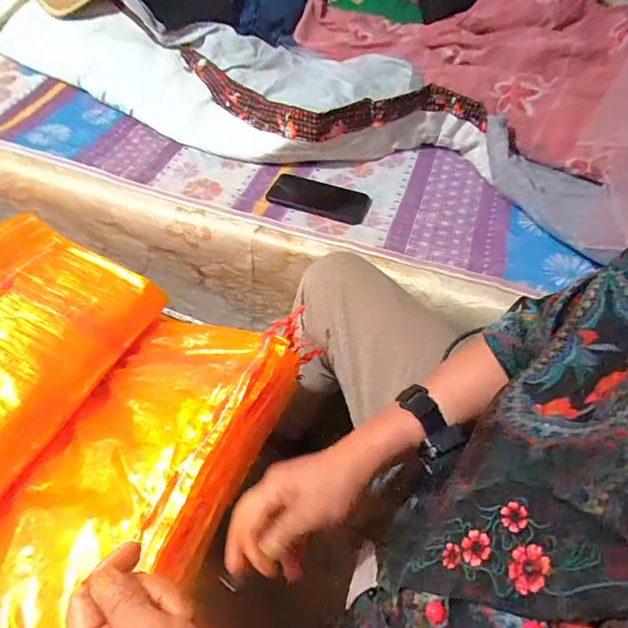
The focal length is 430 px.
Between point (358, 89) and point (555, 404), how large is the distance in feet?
2.23

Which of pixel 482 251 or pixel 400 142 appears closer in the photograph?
pixel 482 251

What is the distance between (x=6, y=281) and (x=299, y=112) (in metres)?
0.48

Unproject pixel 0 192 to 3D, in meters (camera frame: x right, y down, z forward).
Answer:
(-0.592, -0.230, 0.795)

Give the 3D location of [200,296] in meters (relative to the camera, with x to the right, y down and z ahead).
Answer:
(-0.219, -0.034, 0.821)

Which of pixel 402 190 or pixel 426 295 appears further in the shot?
pixel 402 190

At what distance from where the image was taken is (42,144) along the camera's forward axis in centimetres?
77.8

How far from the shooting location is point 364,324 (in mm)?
545

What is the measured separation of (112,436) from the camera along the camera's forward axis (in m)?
0.48

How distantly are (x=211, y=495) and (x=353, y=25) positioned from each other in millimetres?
847

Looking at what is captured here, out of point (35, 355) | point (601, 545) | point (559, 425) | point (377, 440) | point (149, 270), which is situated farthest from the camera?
point (149, 270)

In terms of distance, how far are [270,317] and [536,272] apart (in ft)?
1.44

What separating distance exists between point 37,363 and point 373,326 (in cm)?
40.5

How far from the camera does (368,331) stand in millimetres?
541

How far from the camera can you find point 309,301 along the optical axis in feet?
1.90

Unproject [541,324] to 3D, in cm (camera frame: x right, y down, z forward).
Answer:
(18.3, 0.9, 35.5)

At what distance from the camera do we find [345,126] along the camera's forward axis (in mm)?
703

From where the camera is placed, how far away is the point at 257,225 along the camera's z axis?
2.243 ft

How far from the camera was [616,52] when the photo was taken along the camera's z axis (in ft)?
2.49

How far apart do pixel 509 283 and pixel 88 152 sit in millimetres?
746

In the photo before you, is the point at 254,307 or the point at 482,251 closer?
the point at 482,251

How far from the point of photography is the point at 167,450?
0.44 m

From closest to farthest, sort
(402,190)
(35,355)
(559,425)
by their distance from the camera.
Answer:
(559,425)
(35,355)
(402,190)
